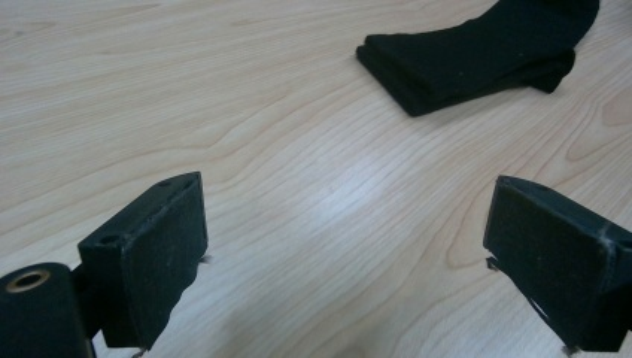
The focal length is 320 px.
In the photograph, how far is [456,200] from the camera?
163 millimetres

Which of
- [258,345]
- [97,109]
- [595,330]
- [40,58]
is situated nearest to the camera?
[595,330]

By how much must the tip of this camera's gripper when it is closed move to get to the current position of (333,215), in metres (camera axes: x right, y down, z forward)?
(-0.002, 0.009, 0.036)

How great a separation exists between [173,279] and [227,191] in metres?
0.076

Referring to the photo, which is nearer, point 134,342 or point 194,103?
point 134,342

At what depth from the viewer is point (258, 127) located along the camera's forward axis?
0.590 feet

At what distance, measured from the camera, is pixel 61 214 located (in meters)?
0.135

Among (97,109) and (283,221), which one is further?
(97,109)

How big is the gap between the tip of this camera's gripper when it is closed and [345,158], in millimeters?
62

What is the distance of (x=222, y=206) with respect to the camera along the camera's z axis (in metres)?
0.146

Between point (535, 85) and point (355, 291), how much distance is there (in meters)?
0.213

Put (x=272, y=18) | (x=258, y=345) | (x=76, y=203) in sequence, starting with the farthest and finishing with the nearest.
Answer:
(x=272, y=18) → (x=76, y=203) → (x=258, y=345)

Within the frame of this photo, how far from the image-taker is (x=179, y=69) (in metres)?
0.205

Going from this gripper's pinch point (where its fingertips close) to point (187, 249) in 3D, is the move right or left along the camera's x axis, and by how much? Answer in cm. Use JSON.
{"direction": "left", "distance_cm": 4.3}

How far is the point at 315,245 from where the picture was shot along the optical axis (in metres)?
0.139

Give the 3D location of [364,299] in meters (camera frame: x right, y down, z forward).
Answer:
(0.019, 0.047, 0.127)

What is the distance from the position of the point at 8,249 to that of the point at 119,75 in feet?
0.379

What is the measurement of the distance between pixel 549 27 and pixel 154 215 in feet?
1.174

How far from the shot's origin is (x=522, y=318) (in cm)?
12.9

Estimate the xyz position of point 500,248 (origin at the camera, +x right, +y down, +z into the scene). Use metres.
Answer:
(0.051, 0.019, 0.089)

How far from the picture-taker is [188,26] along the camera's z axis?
0.239 meters

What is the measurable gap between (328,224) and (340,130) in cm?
6.3

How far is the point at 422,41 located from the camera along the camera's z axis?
0.762 ft

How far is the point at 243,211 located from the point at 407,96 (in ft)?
0.408

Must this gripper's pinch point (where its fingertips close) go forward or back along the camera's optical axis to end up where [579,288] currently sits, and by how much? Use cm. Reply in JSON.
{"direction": "back", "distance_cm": 4.8}

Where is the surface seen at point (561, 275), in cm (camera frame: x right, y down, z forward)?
(5.3, 2.1, 7.0)
